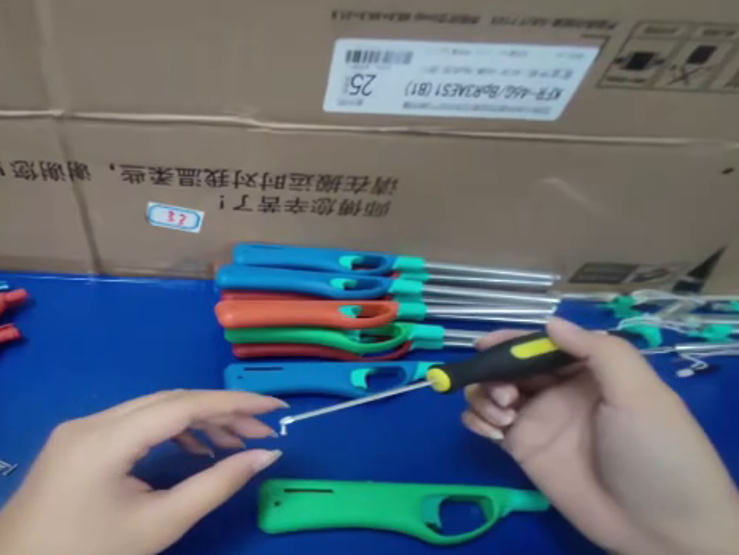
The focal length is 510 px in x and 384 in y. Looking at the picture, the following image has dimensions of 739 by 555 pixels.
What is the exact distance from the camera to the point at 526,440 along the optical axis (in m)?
0.274

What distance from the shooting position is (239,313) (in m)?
0.322

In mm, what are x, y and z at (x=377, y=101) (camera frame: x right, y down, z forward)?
(0, -138, 345)

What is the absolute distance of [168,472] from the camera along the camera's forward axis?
23.3 cm

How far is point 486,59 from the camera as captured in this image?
34.0 centimetres

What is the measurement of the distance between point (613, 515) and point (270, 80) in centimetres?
34.3

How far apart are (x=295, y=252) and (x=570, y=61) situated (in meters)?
0.217

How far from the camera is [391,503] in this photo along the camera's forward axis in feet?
0.853

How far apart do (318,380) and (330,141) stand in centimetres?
20.7

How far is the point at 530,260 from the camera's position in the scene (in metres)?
0.482

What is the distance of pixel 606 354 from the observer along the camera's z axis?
0.768 feet

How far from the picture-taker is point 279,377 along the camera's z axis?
0.325 metres

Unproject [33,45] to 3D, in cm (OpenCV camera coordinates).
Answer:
(-19.1, -17.6, 28.2)

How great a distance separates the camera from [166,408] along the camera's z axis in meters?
0.188

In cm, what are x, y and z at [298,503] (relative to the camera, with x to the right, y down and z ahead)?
(-3.5, 15.4, 24.6)

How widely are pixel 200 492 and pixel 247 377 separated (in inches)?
5.31
